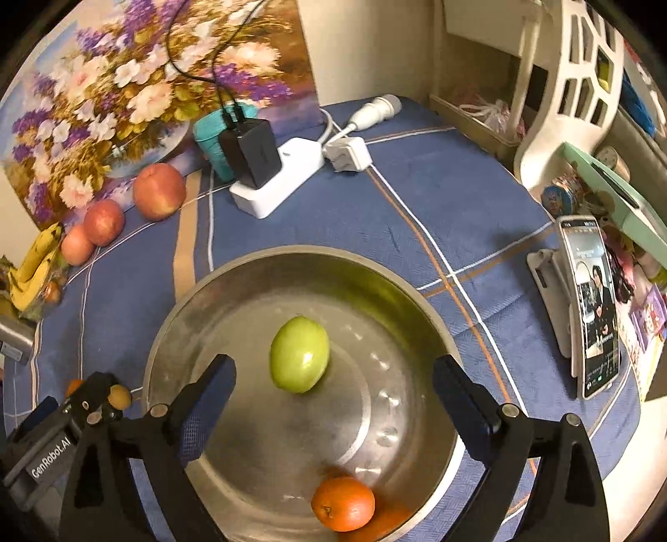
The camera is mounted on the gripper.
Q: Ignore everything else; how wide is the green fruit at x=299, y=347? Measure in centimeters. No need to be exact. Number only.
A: 4
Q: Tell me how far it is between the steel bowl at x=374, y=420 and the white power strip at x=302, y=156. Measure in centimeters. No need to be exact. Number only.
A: 27
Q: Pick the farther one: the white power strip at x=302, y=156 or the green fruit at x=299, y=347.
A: white power strip
